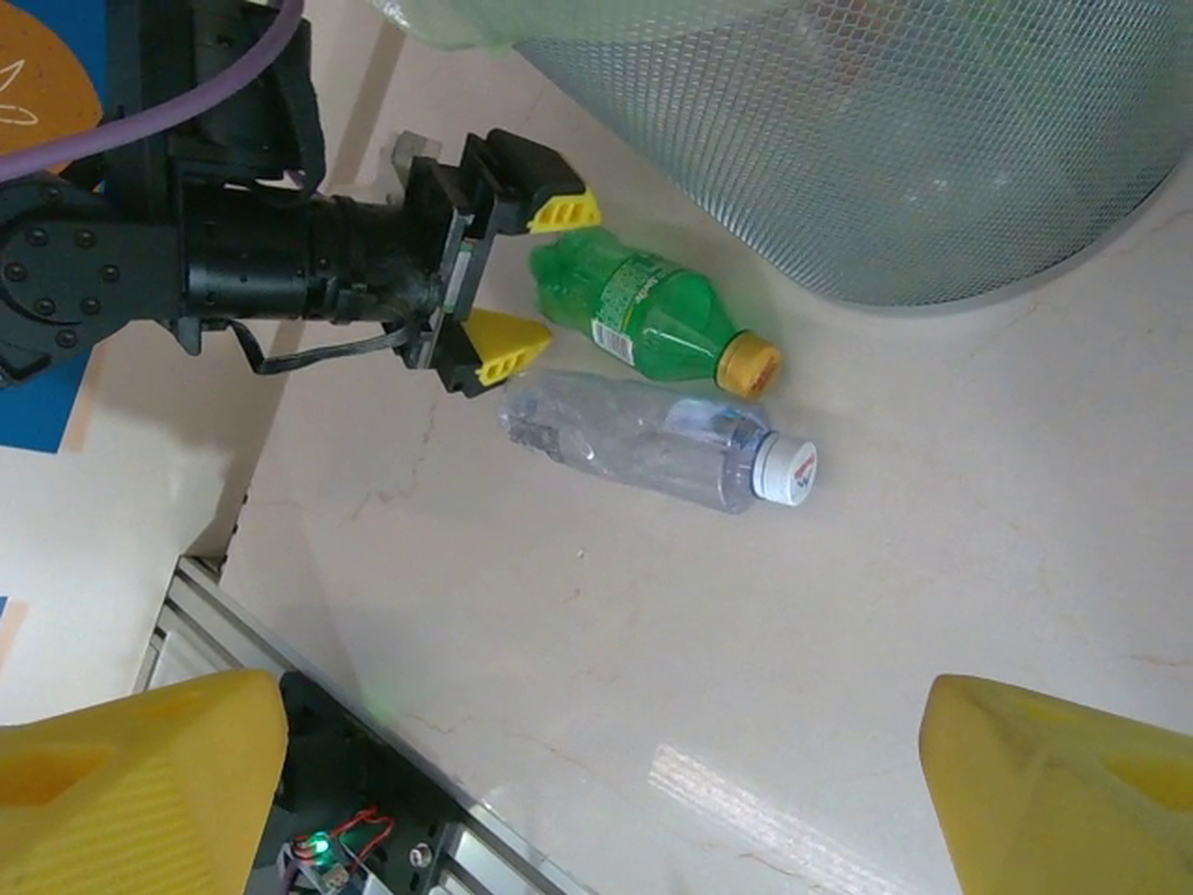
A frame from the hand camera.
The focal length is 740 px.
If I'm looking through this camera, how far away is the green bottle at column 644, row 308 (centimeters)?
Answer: 36.9 cm
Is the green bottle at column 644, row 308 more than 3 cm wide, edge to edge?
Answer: yes
